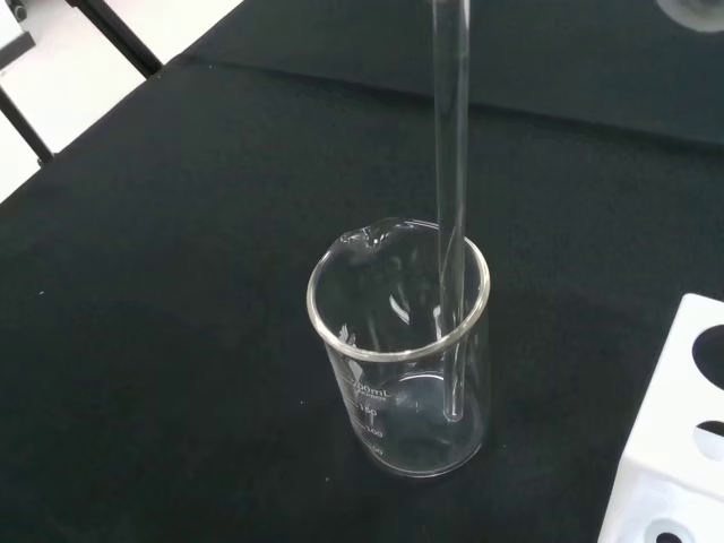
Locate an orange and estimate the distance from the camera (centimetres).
I can't see the orange here.
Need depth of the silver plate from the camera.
This photo doesn't show any silver plate.
